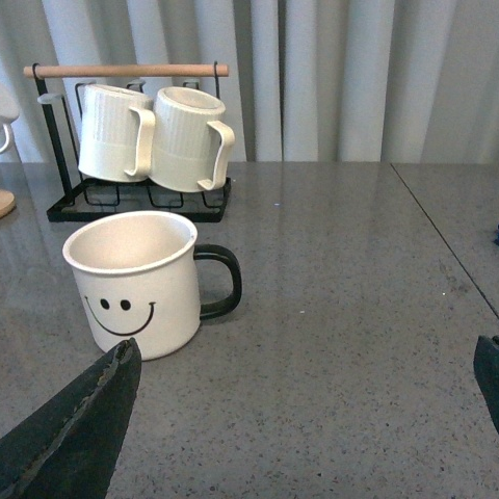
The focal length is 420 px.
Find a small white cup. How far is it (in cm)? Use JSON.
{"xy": [119, 119], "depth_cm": 45.7}
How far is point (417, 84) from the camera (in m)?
0.690
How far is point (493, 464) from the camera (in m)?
0.242
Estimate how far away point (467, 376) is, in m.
0.300
